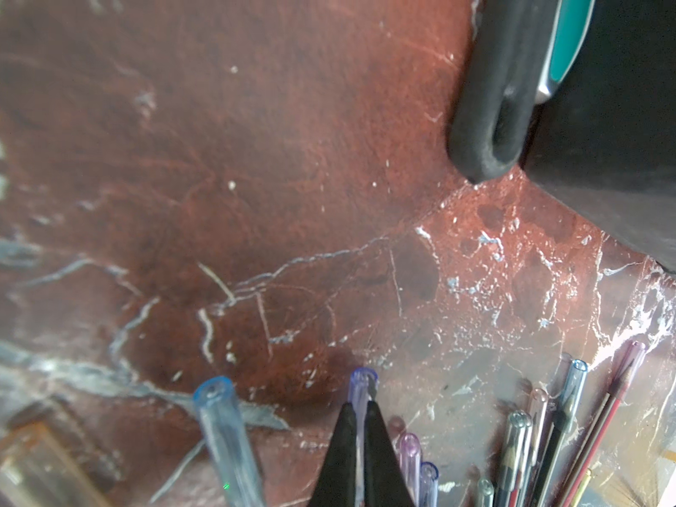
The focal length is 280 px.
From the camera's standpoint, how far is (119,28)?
0.058 metres

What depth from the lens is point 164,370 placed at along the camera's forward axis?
76 mm

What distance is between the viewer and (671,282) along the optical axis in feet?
0.750

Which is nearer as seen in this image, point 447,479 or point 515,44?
point 515,44

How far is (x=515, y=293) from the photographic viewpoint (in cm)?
13.2

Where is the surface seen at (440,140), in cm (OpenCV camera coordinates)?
(3.5, -3.6, 9.4)

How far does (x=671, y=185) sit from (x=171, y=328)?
13.6 cm

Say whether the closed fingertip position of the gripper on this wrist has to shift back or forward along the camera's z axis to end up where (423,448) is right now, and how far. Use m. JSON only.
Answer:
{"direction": "forward", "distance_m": 0.035}

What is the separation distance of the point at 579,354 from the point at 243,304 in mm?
220

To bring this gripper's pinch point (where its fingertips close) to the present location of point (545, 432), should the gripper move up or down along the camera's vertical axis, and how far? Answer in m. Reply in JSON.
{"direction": "down", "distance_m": 0.066}

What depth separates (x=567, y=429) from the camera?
0.180m

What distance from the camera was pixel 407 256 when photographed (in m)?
0.100

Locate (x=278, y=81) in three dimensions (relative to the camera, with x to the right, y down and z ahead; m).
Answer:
(-0.014, -0.039, 0.071)

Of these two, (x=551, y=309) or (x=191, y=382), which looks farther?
(x=551, y=309)

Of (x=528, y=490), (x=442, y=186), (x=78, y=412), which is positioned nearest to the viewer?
(x=78, y=412)

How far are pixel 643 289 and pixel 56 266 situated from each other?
331 millimetres

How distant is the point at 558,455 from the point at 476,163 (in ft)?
0.808

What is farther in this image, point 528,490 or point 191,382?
point 528,490

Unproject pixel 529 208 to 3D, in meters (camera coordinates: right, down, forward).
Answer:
(0.086, -0.019, 0.122)

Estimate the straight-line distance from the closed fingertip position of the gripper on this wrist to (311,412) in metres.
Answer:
0.016

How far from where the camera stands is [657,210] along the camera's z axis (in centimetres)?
8.4

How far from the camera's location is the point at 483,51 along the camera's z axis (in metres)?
0.082

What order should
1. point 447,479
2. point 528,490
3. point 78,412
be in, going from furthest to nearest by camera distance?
point 528,490, point 447,479, point 78,412

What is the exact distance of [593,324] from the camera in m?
0.179

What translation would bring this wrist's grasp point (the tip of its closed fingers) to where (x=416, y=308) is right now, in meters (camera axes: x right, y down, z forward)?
(0.023, -0.030, 0.012)

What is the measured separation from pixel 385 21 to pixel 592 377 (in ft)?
0.863

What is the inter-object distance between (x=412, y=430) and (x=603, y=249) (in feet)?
0.505
